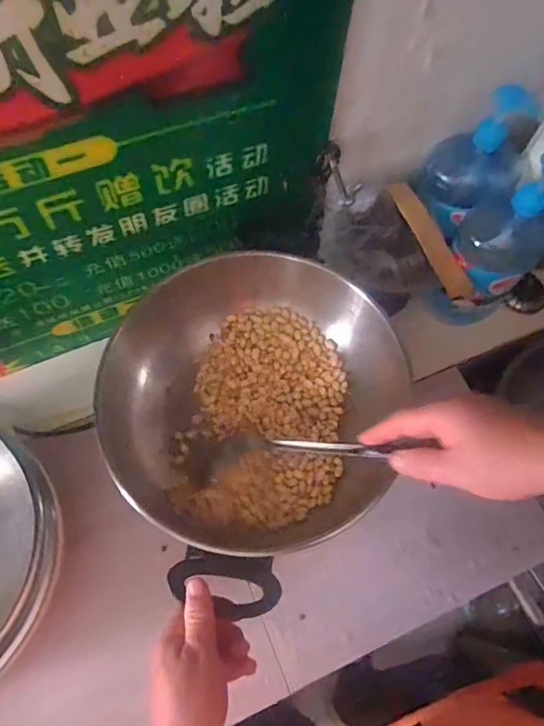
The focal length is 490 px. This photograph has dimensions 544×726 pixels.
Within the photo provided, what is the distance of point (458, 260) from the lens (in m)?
0.61

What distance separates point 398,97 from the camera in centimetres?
52.5

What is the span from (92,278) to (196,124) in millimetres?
223

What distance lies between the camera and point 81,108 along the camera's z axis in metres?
0.39

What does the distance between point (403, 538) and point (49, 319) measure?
0.51 m

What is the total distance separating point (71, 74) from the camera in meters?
0.36

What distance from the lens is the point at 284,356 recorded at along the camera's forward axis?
0.59m

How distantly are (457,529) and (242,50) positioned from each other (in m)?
0.55

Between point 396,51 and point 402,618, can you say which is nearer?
point 396,51

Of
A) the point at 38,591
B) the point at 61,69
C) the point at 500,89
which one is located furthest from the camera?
the point at 500,89

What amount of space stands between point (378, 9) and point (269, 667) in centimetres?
65.9

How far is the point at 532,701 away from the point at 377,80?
0.55 m

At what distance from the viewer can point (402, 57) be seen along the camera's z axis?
0.48 m

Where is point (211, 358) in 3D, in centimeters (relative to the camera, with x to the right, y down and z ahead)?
(-7.3, -0.5, 60.1)

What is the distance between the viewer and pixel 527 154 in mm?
600

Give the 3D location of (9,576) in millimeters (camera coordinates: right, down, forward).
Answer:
(-269, 218, 504)

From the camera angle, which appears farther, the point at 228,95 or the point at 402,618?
the point at 402,618

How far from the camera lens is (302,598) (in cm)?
57.9

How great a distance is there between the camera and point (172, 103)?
16.49 inches

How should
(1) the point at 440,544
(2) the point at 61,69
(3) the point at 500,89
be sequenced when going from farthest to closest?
(1) the point at 440,544, (3) the point at 500,89, (2) the point at 61,69

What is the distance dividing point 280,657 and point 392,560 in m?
0.17

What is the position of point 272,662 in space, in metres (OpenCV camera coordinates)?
(0.001, 0.335, 0.551)

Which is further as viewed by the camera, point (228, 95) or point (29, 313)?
point (29, 313)
